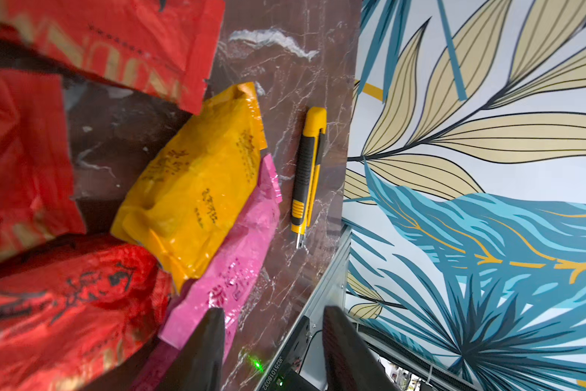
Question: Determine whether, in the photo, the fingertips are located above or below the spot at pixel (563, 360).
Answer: above

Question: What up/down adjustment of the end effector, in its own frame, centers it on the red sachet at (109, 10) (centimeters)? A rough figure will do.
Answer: up: 10 centimeters

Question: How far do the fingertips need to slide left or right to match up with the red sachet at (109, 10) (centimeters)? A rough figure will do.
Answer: left: 5 centimeters

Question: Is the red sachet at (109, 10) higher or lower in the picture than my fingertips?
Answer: higher

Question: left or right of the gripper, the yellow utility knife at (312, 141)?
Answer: right

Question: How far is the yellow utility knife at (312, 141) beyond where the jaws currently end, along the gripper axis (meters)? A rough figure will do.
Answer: 0.19 meters

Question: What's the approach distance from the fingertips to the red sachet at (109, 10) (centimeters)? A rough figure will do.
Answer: 4 centimeters

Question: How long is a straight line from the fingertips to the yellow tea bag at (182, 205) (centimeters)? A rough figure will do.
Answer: 6 centimeters

